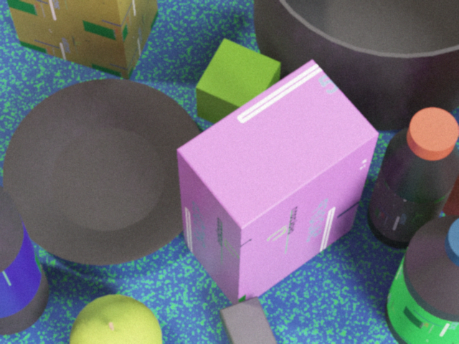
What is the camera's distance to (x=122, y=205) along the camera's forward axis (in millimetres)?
835

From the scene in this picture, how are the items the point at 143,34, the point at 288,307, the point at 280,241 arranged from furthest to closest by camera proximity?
the point at 143,34 > the point at 288,307 > the point at 280,241

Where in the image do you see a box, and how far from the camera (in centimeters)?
(274,182), 67.4 centimeters

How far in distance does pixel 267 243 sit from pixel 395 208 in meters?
0.102

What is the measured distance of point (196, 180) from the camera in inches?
27.02

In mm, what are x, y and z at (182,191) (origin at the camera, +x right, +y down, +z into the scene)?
(-30, 13, 736)

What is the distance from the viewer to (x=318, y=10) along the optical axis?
905 millimetres

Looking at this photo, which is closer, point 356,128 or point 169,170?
point 356,128

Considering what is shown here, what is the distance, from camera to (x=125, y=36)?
32.71 inches

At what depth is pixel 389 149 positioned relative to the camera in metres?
0.743

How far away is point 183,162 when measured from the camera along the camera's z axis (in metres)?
0.687

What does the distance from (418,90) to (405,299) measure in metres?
0.160

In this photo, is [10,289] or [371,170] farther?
[371,170]

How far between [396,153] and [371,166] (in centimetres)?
12.2

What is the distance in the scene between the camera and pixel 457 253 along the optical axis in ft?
2.194

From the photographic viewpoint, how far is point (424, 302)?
2.317 ft

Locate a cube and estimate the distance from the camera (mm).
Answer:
(233, 80), 830 mm

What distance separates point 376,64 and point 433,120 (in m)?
0.080

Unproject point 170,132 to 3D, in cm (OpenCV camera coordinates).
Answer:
(-4.4, -2.9, 85.0)
